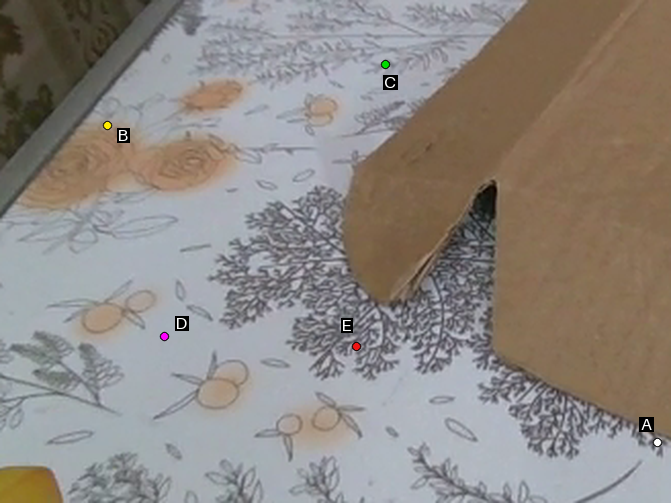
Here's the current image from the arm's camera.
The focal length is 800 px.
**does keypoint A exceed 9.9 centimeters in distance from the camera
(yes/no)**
Yes.

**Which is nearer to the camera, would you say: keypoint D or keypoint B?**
keypoint D

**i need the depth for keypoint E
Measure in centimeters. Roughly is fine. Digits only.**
21

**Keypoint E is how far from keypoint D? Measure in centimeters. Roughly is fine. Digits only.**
5

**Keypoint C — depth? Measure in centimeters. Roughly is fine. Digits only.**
30

